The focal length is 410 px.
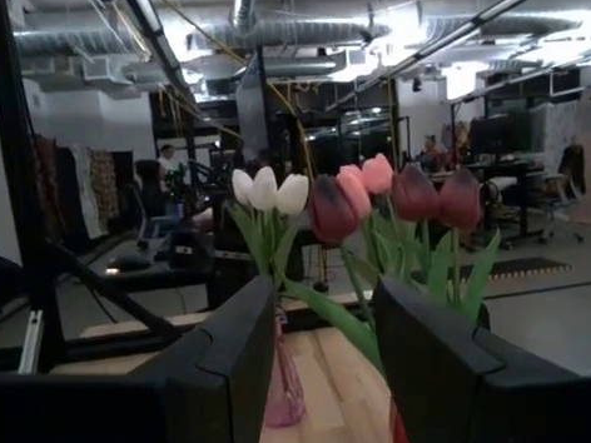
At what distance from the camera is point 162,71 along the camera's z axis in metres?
5.180

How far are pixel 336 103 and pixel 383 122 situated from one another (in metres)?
0.716

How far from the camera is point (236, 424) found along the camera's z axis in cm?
6.1

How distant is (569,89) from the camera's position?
16.914ft

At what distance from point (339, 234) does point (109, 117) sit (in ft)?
18.942

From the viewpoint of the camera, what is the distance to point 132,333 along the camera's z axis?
0.805 meters

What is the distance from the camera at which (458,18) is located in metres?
4.511

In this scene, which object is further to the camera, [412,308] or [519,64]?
[519,64]

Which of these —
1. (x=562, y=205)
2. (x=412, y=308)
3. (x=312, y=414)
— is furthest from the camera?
(x=562, y=205)

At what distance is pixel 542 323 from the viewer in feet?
8.538

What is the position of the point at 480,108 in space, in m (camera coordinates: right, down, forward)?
(2.442, -1.500, 5.383)

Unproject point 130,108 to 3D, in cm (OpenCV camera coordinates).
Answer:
(-218.2, -150.0, 531.8)

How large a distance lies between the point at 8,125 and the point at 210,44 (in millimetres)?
4735

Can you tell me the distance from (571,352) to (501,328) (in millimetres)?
415

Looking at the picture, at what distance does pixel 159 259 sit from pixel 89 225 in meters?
4.543

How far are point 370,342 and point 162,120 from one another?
18.286 ft

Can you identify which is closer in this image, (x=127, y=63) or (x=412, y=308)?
(x=412, y=308)

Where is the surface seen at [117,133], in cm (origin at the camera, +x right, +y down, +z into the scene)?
(-236.4, -116.8, 531.4)

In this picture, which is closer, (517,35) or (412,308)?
(412,308)

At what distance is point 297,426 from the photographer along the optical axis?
20.09 inches

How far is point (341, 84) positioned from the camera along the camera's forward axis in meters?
5.708

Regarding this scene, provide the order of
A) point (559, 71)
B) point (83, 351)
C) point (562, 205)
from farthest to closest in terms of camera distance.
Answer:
point (559, 71) > point (562, 205) > point (83, 351)

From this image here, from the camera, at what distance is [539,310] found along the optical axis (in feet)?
9.167
